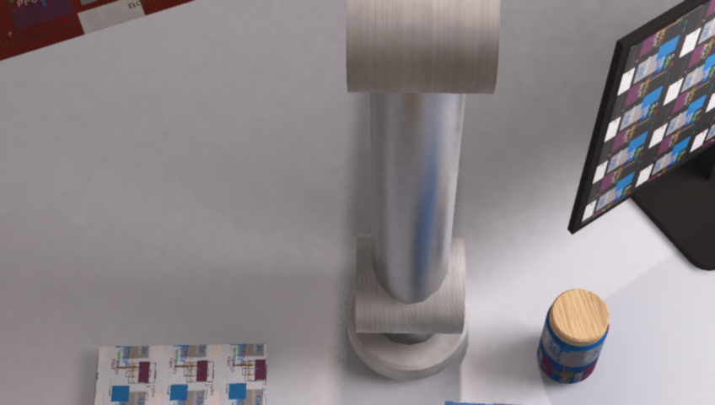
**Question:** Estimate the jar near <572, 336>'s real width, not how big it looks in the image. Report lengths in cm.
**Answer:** 6 centimeters

